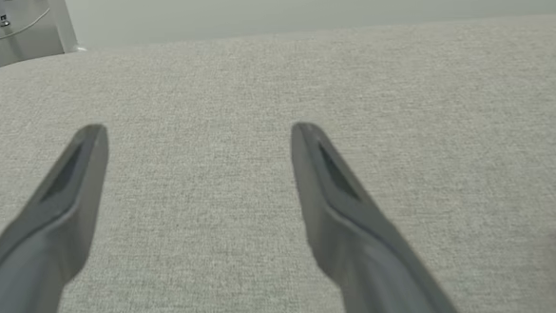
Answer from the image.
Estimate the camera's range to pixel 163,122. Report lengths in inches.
13.1 in.
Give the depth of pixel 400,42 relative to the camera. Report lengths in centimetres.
41.8 cm.
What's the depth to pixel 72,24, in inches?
27.6 in.
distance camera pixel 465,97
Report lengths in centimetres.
33.8 cm.
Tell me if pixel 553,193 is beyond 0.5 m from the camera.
No.
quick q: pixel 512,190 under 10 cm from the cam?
No.
